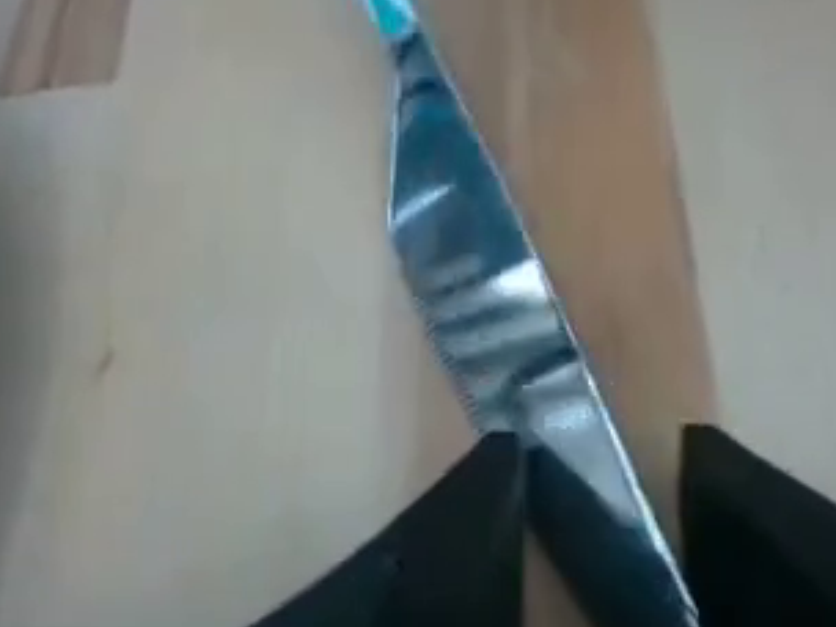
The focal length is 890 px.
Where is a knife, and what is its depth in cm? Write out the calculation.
Position in the image: (507, 347)
Opposite edges: (425, 322), (542, 267)
Apparent size = √((542 - 425)² + (322 - 267)²) = 129 px
Actual size ≈ 1.5 cm
Distance = focal length × actual size / apparent size = 890 × 1.5 / 129 = 10.3 cm
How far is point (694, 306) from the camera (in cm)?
10.8
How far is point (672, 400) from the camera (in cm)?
10.3
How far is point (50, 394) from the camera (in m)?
0.117
